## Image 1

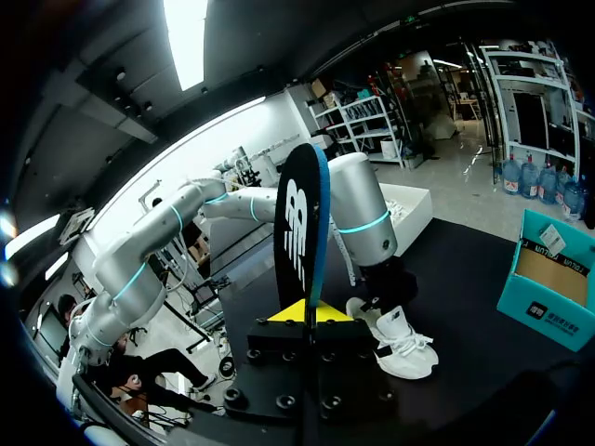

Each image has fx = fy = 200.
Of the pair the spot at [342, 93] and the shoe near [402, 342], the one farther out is the spot at [342, 93].
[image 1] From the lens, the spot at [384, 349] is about 35 centimeters away.
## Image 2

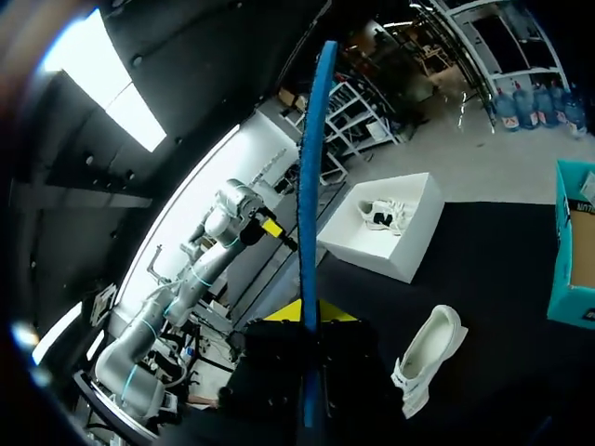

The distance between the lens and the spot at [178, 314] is 54 centimeters.
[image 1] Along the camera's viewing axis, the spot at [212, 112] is 362 centimeters out.
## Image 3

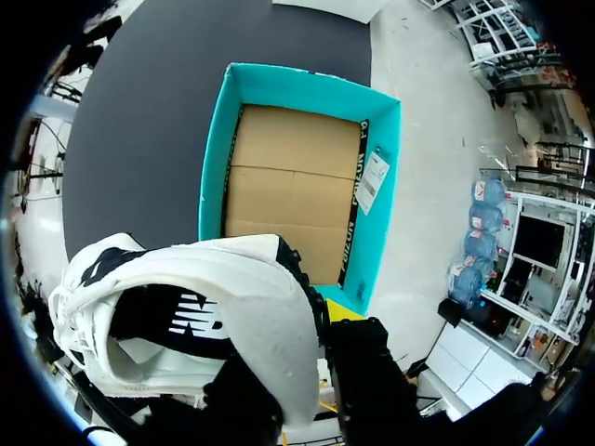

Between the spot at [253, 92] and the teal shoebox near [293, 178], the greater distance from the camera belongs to the teal shoebox near [293, 178].
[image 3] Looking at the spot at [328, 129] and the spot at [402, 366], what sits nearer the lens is the spot at [328, 129].
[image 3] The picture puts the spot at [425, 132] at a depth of 131 centimeters.
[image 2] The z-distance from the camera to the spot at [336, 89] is 264 centimeters.
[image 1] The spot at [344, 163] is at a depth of 29 centimeters.
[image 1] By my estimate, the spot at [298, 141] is 465 centimeters from the camera.
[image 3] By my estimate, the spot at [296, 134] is 38 centimeters from the camera.
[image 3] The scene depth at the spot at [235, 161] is 36 centimeters.
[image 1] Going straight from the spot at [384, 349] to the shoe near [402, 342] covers 4 centimeters.
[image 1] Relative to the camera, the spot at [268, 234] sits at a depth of 132 centimeters.
